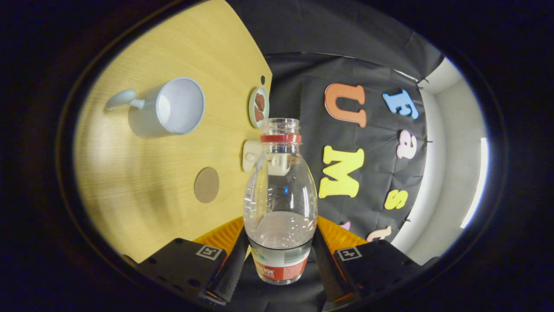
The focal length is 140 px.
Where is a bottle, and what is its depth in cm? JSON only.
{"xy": [280, 203], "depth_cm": 9.5}
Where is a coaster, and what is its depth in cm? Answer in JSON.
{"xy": [206, 185], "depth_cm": 33.0}
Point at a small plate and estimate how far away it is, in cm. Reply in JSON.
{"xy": [259, 107], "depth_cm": 57.6}
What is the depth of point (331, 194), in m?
0.836
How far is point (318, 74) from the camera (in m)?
0.729
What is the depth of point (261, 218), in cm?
9.4
